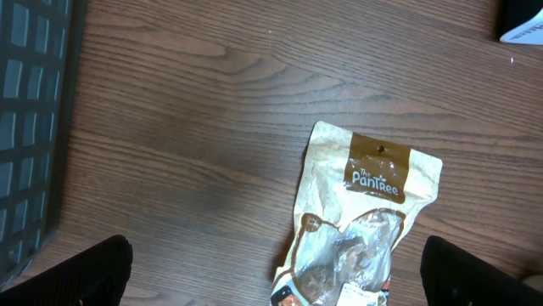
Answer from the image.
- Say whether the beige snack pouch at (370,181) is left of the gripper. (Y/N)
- N
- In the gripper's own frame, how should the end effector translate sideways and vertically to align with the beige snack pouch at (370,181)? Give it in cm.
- right by 10.4 centimeters, then down by 8.1 centimeters
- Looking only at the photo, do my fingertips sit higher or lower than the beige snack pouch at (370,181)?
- lower
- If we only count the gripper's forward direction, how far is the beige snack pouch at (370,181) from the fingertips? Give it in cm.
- 17.7 centimeters
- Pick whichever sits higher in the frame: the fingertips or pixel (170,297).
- the fingertips
